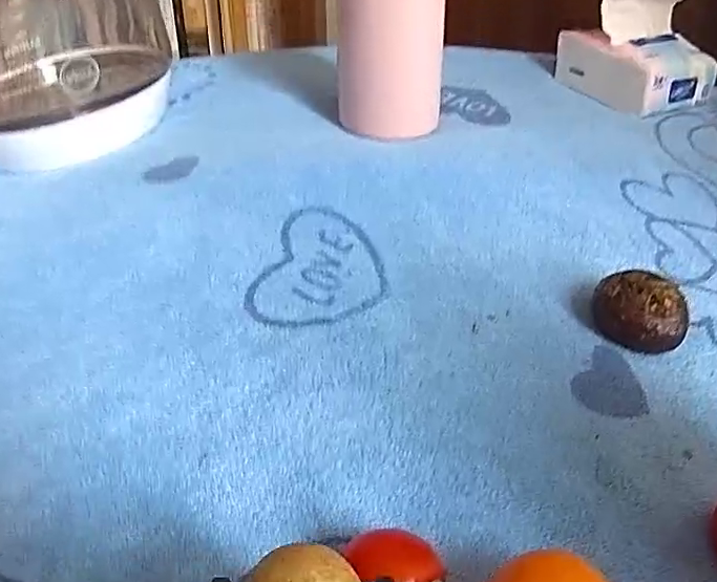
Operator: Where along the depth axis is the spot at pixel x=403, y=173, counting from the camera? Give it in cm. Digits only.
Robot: 34.2
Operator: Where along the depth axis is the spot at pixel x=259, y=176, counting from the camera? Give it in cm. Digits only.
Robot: 33.3
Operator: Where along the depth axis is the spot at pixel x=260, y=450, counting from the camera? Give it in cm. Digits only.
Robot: 19.1
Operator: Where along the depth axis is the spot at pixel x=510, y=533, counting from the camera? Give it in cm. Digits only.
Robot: 17.0
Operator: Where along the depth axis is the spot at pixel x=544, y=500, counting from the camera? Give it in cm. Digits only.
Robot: 18.0
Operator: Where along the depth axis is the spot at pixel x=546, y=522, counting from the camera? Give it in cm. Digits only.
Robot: 17.3
